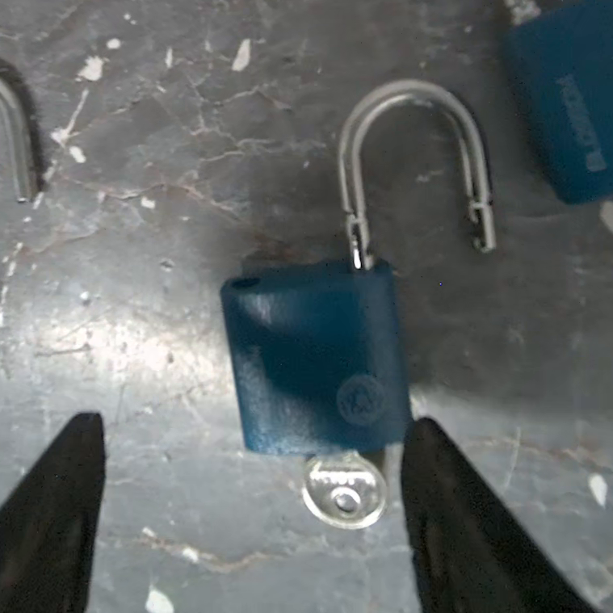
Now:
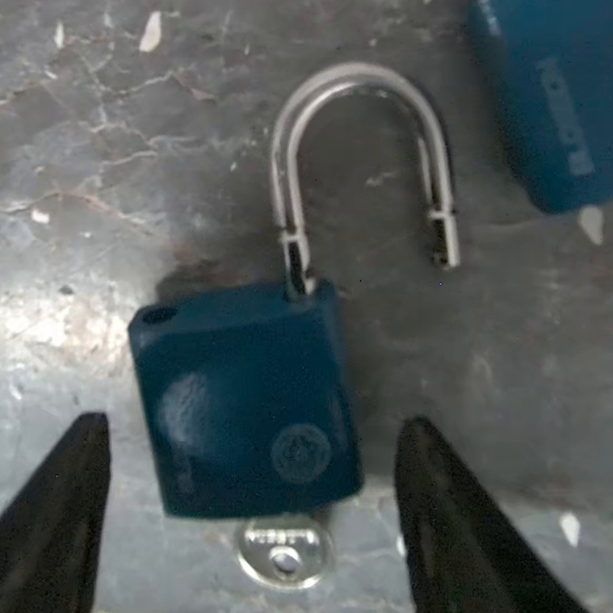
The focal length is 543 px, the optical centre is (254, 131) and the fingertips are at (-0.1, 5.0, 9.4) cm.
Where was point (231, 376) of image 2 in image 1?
[302, 337]
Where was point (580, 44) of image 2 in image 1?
[593, 65]
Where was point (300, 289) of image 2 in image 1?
[360, 265]
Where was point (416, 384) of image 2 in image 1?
[459, 353]
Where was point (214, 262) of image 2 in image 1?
[288, 243]
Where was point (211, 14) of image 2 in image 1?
[290, 41]
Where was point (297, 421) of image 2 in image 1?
[358, 372]
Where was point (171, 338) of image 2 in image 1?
[252, 305]
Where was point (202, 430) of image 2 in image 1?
[278, 381]
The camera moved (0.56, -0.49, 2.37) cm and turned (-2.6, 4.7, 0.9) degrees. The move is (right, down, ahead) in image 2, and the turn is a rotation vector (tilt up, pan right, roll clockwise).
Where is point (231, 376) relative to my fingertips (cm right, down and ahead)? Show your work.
In image 1: (302, 337)
Lens distortion: small
Corrected for the turn = (302, 337) rotated by (2.6, -4.7, -0.9) degrees = (260, 308)
Disparity in y = 308 − 376 = -68 px
Pixels from centre = 308 − 131 = 177 px
Depth = (focal length × move down − pixels from centre × move ahead) ÷ disparity = (543 × (-0.49) − 177 × 2.37) ÷ (-68) = (-266.07 − 419.49) ÷ (-68) = -685.56 ÷ (-68) = 10.1 cm
Right of the camera ≈ -0.4 cm
Down from the camera ≈ 4.3 cm
From the fingertips = (right, down, depth) − fingertips = (-0.4, 4.3, 10.1) − (-0.1, 5.0, 9.4) = (-0.3, -0.7, 0.7) cm
Between the fingers? maybe
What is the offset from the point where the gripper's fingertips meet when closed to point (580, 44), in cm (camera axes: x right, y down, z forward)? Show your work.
In image 1: (593, 65)
Lens distortion: small
Corrected for the turn = (593, 65) rotated by (2.6, -4.7, -0.9) degrees = (535, 39)
Disparity in x = 535 − 580 = -45 px
Pixels from centre = 535 − 254 = 281 px
Depth = (focal length × move right − pixels from centre × move ahead) ÷ disparity = (543 × 0.56 − 281 × 2.37) ÷ (-45) = (304.08 − 665.97) ÷ (-45) = -361.89 ÷ (-45) = 8.0 cm
Right of the camera = (x − centre x) × depth ÷ focal length = (580 − 254) × 8.0 ÷ 543 = 4.8 cm
Down from the camera = (y − centre y) × depth ÷ focal length = (44 − 131) × 8.0 ÷ 543 = -1.3 cm
From the fingertips = (right, down, depth) − fingertips = (4.8, -1.3, 8.0) − (-0.1, 5.0, 9.4) = (4.9, -6.3, -1.4) cm
Between the fingers? no
